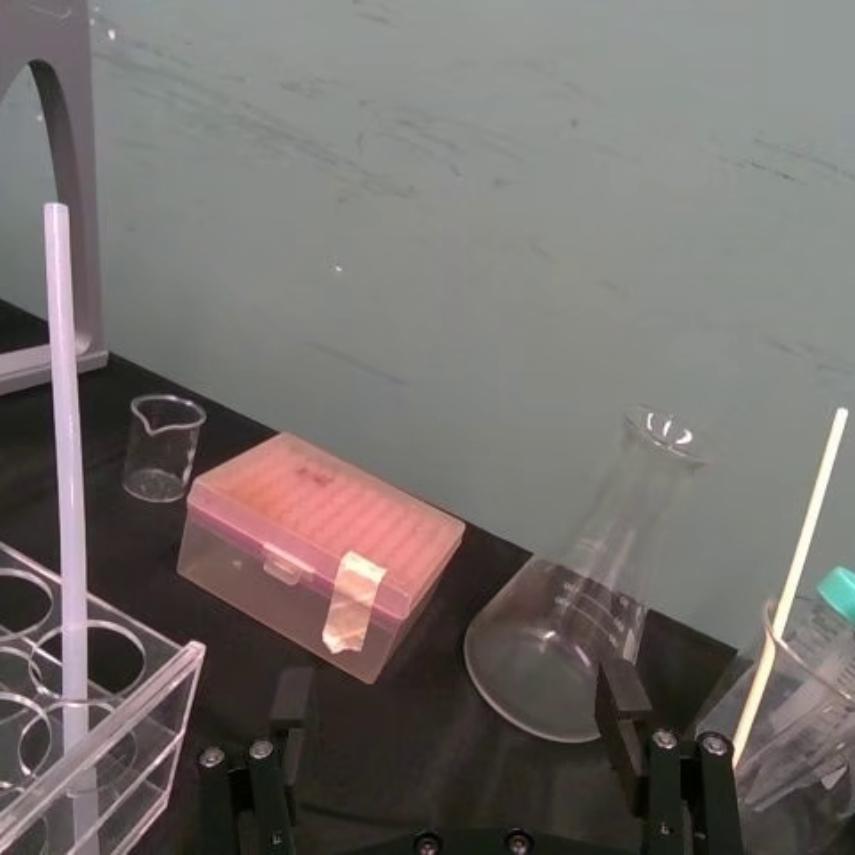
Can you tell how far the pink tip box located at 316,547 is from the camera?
About 31.2 centimetres.

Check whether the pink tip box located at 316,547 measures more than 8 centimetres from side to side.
Yes

